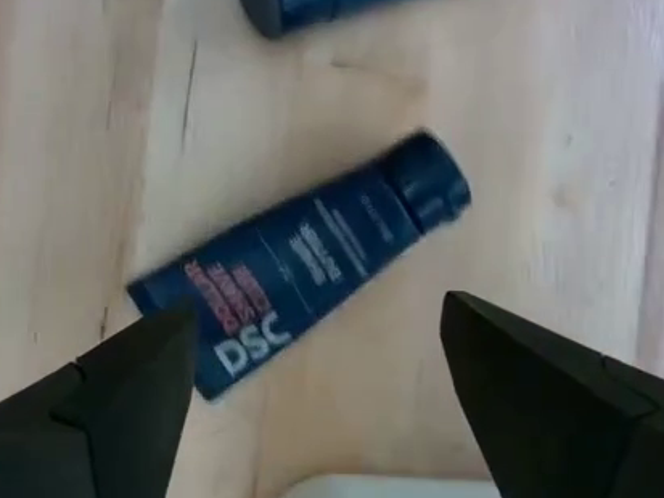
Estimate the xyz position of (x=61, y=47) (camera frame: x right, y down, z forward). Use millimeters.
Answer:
(-83, -62, 151)

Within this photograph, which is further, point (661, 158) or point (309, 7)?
point (661, 158)

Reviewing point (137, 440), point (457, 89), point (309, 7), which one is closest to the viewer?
point (137, 440)

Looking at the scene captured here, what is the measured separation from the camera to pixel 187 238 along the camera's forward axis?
162 millimetres

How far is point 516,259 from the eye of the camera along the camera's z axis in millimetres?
187

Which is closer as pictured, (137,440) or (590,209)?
(137,440)

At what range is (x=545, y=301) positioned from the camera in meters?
0.190

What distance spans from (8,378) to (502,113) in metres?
0.181

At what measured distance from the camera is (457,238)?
0.597ft

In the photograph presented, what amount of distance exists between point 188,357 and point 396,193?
0.081 metres

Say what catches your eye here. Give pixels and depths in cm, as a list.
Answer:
- small black tube (301, 261): 15.5 cm

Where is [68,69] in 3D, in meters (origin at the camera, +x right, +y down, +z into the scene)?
(-0.081, -0.055, 0.152)

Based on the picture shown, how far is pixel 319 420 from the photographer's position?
174mm

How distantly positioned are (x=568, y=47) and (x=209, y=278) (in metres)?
0.147

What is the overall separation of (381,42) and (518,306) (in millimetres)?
101

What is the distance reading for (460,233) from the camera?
0.598ft

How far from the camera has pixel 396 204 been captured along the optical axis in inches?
6.03

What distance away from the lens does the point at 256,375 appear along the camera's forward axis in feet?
0.553
